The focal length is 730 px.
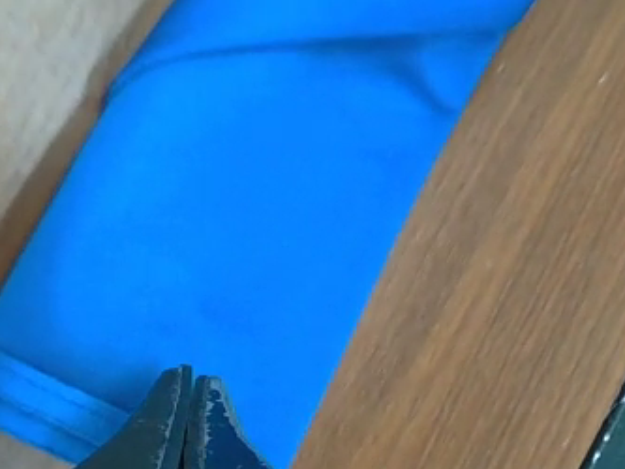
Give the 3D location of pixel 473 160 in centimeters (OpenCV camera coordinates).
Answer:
(5.2, -2.4, 24.8)

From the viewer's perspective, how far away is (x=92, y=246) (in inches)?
6.35

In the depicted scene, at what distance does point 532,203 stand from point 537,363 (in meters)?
0.06

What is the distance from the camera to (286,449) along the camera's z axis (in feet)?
0.64

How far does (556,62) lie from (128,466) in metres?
0.22

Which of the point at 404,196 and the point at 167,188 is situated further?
the point at 404,196

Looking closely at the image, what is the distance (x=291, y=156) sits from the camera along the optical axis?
0.617 feet

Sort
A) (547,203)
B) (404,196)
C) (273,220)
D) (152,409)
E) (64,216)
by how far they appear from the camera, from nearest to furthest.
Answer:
(152,409)
(64,216)
(273,220)
(404,196)
(547,203)

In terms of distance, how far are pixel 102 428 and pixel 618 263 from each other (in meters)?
0.21

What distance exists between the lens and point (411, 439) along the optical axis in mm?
251

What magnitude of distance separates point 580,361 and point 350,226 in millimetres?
138

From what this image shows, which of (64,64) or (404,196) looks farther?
(404,196)

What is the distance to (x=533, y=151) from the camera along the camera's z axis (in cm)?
26.1

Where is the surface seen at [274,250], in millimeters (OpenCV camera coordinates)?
(-10, 4, 186)

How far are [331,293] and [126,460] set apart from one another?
4.30 inches

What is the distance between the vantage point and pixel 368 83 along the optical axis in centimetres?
20.0

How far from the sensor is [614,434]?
0.996 feet

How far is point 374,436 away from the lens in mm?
243

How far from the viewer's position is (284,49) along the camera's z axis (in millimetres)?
185

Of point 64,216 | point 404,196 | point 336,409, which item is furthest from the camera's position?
point 336,409

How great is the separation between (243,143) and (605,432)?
20.8 centimetres

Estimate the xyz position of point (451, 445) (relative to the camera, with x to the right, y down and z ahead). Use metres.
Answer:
(0.048, 0.075, 0.261)

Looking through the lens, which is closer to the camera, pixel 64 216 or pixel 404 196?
pixel 64 216
